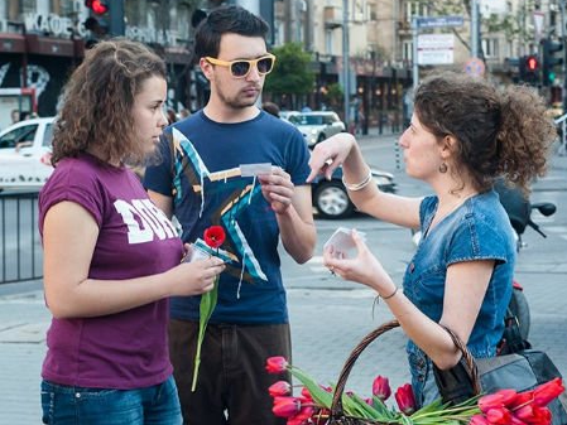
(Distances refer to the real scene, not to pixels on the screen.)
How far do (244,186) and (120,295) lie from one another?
0.99 metres

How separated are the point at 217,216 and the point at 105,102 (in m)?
0.93

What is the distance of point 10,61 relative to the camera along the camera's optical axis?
44.5m

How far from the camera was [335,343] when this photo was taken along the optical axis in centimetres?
916

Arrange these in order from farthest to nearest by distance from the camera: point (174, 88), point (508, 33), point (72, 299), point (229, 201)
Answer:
point (508, 33)
point (174, 88)
point (229, 201)
point (72, 299)

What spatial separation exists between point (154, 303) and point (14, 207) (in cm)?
1240

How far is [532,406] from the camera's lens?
121 inches

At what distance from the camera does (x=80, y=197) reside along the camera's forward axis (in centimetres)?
338

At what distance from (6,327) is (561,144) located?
31.4 metres

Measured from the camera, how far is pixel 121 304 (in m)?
3.43

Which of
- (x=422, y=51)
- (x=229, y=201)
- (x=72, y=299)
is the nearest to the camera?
(x=72, y=299)

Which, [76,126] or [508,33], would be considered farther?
[508,33]

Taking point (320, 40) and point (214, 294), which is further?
point (320, 40)

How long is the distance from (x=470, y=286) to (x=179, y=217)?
4.89 feet

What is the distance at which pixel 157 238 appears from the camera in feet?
11.8

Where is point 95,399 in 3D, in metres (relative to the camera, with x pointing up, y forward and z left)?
(-0.52, 3.47, 0.52)

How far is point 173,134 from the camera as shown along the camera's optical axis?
4430 millimetres

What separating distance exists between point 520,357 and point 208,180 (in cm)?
141

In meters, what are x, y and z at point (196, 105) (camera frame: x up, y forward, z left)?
(4.32, 50.57, 3.51)

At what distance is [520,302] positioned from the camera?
7545mm

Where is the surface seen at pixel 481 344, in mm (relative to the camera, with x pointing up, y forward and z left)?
(-351, 3358, -525)

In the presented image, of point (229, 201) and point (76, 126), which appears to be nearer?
point (76, 126)

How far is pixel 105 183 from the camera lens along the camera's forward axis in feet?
11.5
